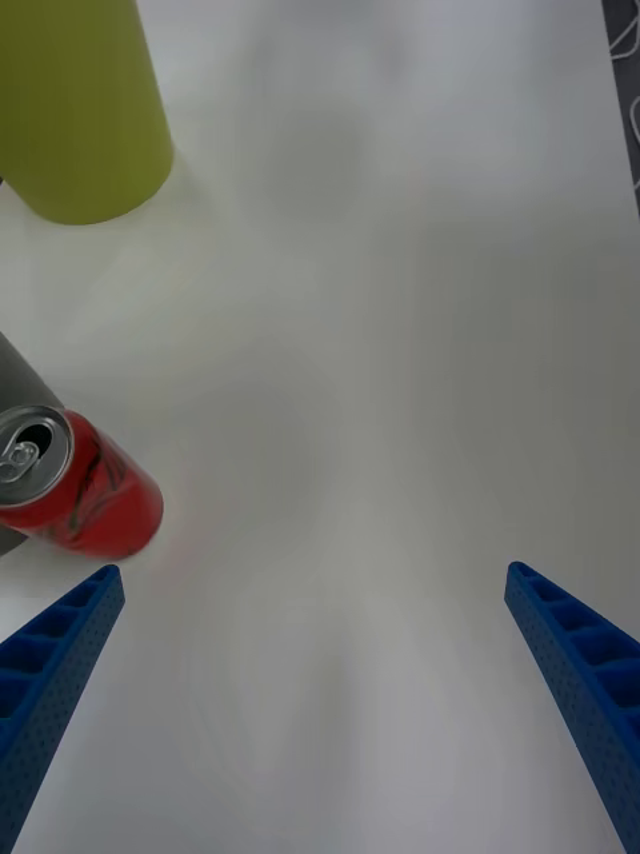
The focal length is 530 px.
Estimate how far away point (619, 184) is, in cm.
46.9
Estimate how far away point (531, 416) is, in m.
0.38
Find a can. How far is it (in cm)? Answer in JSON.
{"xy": [56, 475], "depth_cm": 25.2}
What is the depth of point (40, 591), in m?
0.35
